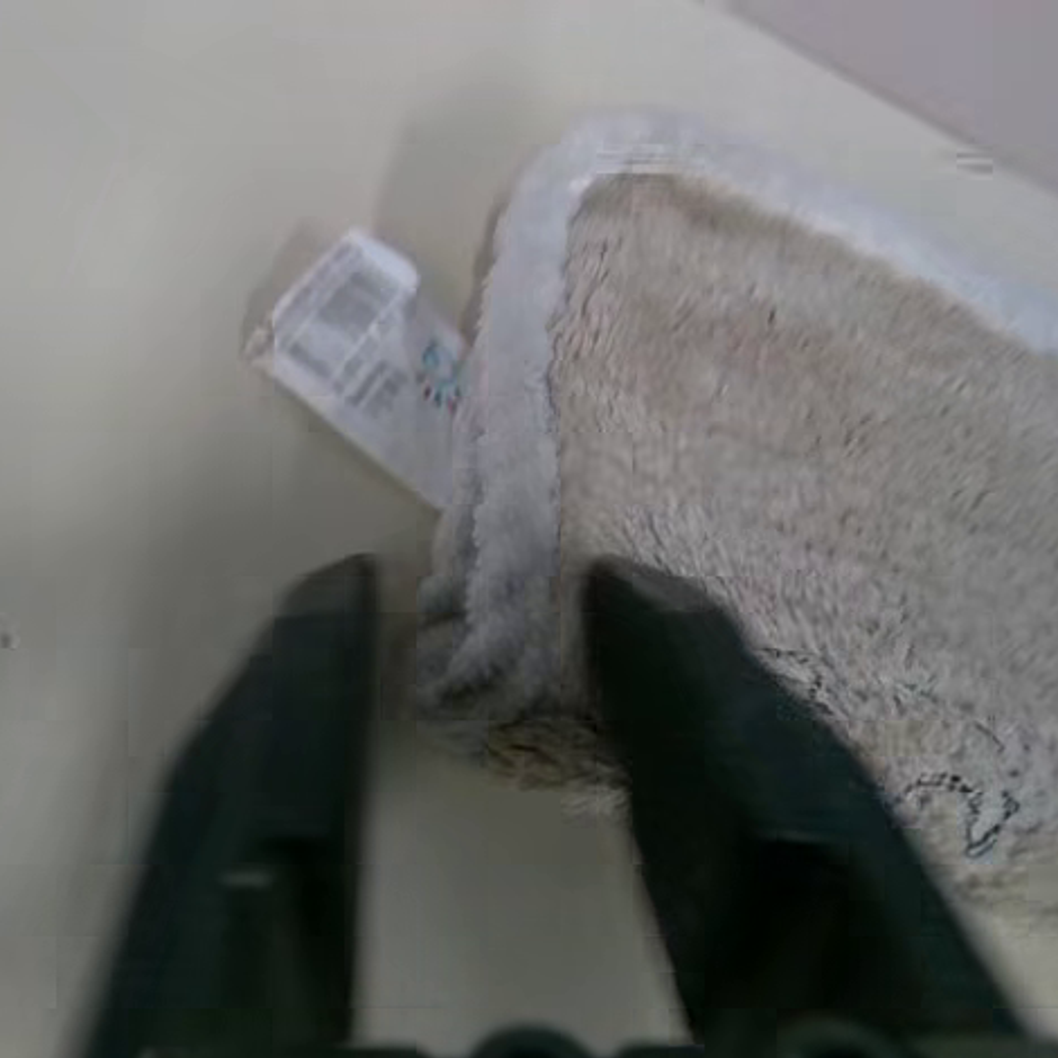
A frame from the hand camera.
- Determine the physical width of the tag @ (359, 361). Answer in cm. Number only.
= 2.8
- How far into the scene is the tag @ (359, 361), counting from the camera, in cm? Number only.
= 11.6
